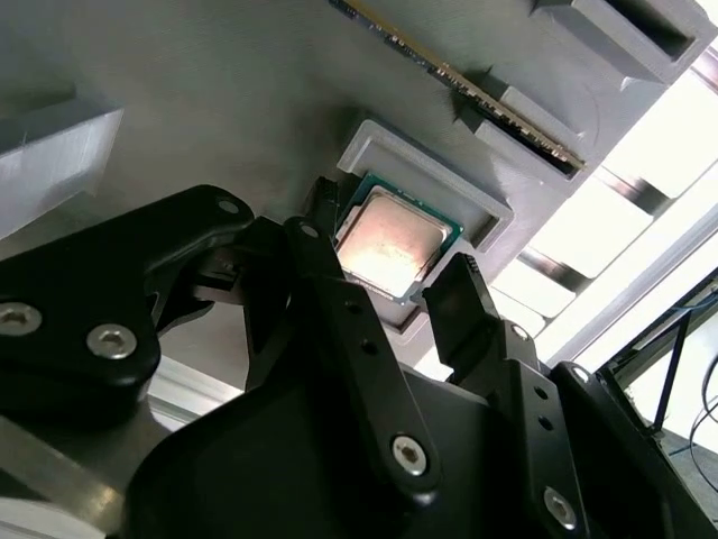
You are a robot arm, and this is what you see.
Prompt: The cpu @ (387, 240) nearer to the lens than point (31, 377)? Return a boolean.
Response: false

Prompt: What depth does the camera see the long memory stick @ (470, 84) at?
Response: 11.5 centimetres

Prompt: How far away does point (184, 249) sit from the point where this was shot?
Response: 9.0 centimetres

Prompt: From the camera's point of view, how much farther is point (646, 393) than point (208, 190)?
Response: 105.6 centimetres

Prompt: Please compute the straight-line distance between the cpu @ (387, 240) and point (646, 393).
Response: 131.4 centimetres

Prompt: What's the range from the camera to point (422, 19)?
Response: 12.6 centimetres

